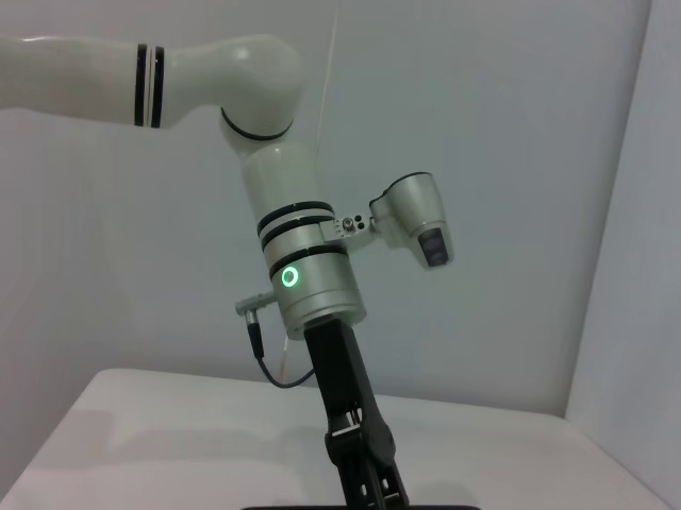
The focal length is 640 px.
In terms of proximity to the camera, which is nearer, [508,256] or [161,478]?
[161,478]

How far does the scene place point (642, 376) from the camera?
2.172ft

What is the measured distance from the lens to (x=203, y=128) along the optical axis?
0.656 m

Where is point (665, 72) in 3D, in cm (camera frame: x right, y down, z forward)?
(33.6, -19.5, 68.9)

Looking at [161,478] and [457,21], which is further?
[457,21]

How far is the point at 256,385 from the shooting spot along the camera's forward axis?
693 millimetres

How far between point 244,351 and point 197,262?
0.364ft

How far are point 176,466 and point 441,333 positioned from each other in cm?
35.4

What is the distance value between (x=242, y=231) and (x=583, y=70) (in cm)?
41.6

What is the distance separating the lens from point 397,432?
64.1 cm

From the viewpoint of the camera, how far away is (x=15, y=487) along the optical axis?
0.438 metres

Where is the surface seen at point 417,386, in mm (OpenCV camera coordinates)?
(82, 152, 758)

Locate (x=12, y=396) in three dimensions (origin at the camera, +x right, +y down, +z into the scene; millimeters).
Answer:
(-347, 145, 672)

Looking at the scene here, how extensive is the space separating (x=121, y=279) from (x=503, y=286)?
16.72 inches

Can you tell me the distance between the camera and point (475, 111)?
27.88 inches

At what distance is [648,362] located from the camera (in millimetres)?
656

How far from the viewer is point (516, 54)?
70.4 centimetres

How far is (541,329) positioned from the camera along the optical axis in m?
0.771

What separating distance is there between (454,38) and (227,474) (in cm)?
48.8

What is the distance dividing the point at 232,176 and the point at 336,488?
1.077 feet
